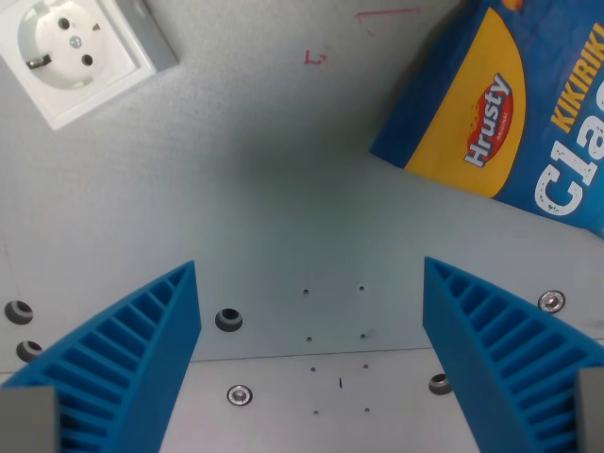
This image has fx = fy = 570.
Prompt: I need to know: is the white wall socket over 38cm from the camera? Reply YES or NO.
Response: NO

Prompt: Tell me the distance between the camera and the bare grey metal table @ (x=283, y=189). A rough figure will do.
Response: around 34cm

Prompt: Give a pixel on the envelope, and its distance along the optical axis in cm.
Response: not in view

